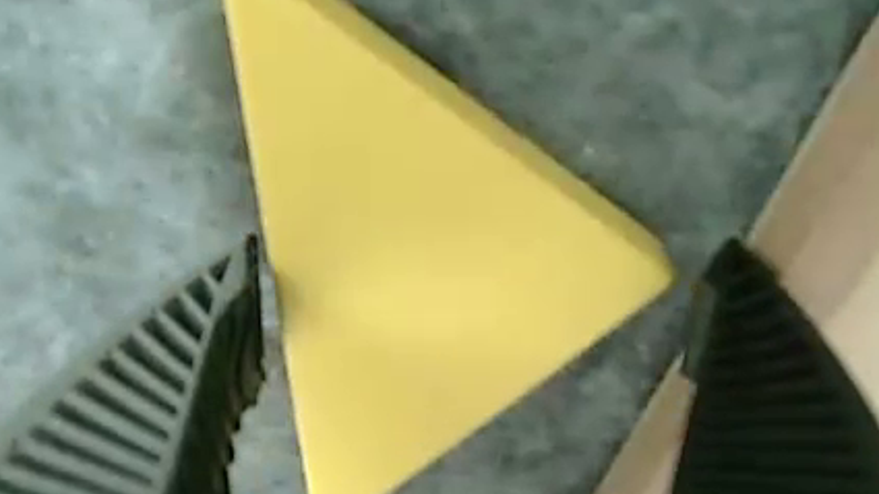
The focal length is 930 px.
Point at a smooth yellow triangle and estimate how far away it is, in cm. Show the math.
Location: (447, 263)
Edge pixels: (265, 232), (575, 179)
Size in the image = √((575 − 265)² + (232 − 179)²) = 314 px
True size ≈ 3.9 cm
Depth = focal length × true size ÷ size in the image = 930 × 3.9 ÷ 314 = 11.6 cm
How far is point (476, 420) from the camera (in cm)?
13.4
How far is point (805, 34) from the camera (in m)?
0.109
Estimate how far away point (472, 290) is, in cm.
12.1
